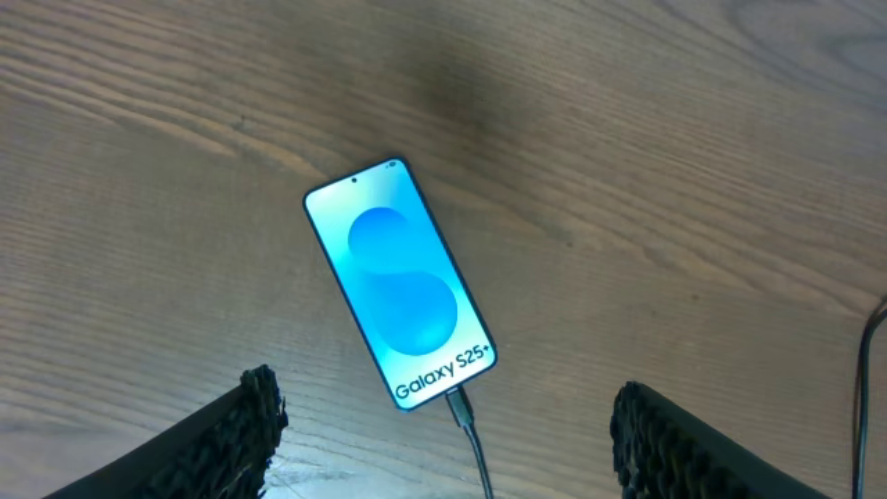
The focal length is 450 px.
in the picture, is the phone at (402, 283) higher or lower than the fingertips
The phone at (402, 283) is higher in the picture.
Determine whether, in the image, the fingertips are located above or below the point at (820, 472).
The fingertips appear above the point at (820, 472) in the image.
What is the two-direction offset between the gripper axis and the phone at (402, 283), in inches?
You'd move 1.2in left and 3.1in down.
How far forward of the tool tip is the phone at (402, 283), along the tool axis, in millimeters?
The phone at (402, 283): 189mm.
